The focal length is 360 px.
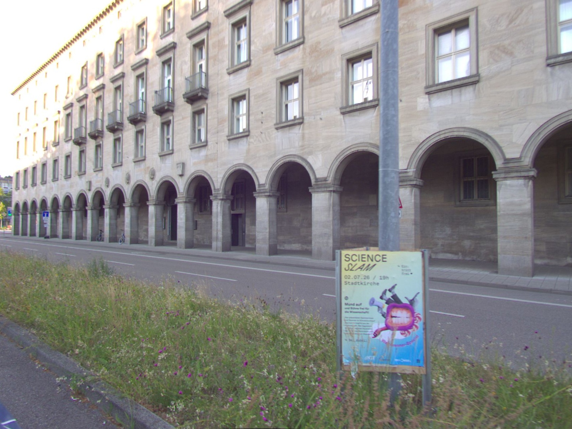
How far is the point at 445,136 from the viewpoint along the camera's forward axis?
13374mm

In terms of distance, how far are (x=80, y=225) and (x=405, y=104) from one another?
38.3m

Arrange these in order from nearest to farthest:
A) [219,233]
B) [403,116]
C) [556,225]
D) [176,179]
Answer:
[403,116] < [556,225] < [219,233] < [176,179]

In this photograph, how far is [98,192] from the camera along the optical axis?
102ft

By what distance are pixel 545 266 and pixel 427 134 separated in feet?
21.8

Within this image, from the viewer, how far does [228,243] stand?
2108 cm

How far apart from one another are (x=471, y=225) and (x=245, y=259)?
10210 mm

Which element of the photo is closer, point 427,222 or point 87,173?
point 427,222

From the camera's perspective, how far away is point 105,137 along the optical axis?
30.5 metres

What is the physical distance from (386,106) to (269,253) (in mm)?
15865

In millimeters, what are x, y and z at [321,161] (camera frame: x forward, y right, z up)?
(16606, 1635, 2399)

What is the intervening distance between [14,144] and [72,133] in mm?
21170

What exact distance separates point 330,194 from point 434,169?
499 centimetres

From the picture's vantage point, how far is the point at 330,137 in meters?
16.3

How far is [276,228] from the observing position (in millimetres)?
18960

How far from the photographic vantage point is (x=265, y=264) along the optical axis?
16.2 meters

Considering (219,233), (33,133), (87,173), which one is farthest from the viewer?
(33,133)

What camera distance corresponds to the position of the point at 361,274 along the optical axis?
1322cm

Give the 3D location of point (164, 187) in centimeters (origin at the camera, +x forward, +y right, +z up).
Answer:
(2533, -883, 188)

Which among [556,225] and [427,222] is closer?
[556,225]

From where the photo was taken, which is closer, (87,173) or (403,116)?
(403,116)

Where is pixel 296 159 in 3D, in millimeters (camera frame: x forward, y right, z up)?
(17416, 496, 2587)

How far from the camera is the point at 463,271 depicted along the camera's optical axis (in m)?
13.0
